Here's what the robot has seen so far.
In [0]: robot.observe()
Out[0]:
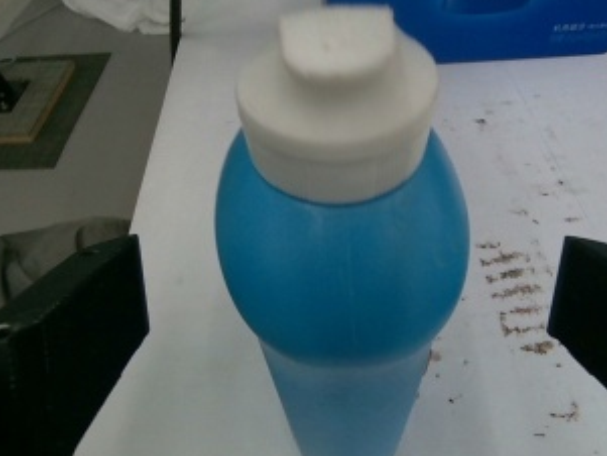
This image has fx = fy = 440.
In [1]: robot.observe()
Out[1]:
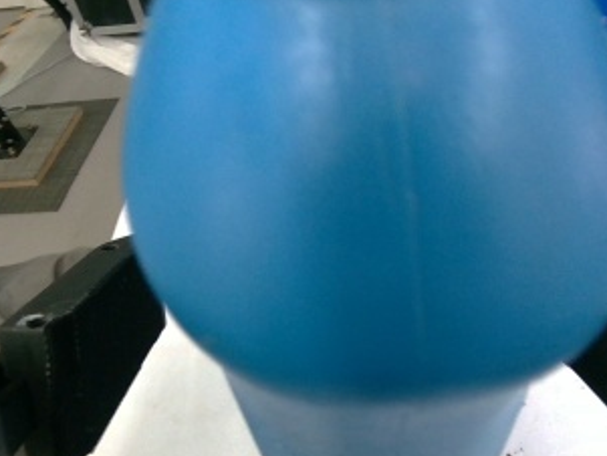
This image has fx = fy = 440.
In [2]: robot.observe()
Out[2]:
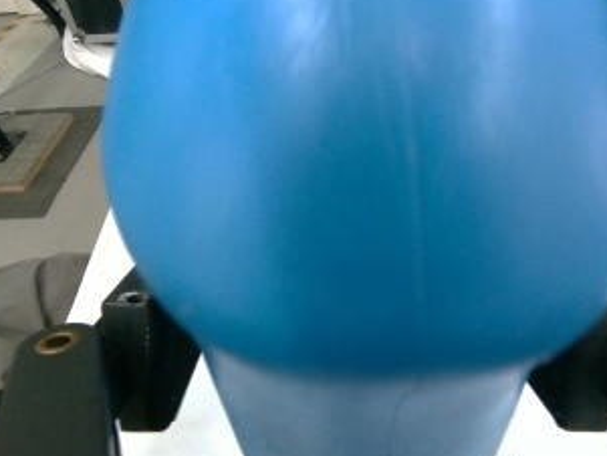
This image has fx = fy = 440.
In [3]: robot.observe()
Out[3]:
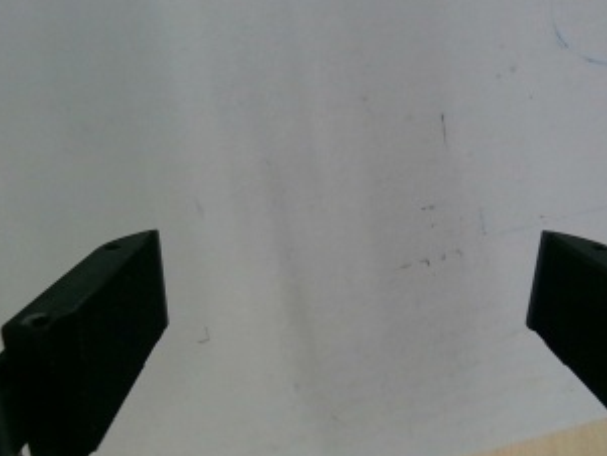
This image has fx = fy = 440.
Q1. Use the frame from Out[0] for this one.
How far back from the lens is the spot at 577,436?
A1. 202 mm

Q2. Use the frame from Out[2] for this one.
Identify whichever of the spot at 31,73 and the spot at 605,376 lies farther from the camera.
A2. the spot at 31,73

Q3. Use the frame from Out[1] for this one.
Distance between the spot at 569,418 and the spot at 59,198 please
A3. 1436 mm

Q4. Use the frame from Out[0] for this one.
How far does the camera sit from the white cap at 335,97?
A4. 57 mm

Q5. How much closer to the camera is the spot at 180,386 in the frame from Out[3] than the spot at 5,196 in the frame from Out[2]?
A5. 1126 mm

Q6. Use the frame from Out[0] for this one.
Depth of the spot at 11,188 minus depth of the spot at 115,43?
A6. -434 mm

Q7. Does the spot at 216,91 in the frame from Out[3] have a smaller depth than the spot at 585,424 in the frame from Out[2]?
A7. no

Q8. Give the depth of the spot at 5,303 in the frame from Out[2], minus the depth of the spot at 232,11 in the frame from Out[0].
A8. -148 mm

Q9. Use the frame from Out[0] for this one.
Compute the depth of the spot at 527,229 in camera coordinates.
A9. 274 mm

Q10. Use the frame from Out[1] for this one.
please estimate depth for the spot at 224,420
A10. 182 mm

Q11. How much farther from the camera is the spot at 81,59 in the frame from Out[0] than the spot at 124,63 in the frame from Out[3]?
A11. 1457 mm

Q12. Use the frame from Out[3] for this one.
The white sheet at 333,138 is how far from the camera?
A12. 209 mm

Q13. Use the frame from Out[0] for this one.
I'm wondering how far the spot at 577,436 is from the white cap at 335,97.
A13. 223 mm

